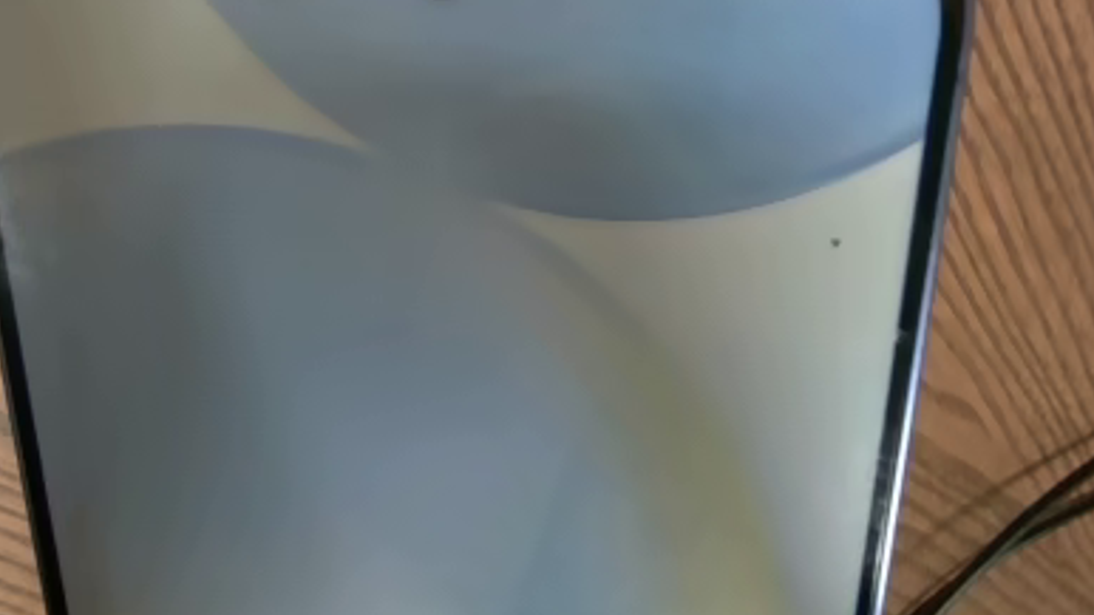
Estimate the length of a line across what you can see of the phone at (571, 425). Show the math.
Physical size: about 7.5 cm
Opposite edges: (15, 425), (908, 425)
Size in pixels = 908 - 15 = 893 px
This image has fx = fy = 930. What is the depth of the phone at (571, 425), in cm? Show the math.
Depth = focal length * physical size / size in pixels = 930 * 7.5 / 893 = 7.8 cm
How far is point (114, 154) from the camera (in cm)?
7.0
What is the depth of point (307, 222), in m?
0.072
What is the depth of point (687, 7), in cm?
6.6
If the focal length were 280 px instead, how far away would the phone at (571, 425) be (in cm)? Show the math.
Depth = focal length * physical size / size in pixels = 280 * 7.5 / 893 = 2.4 cm
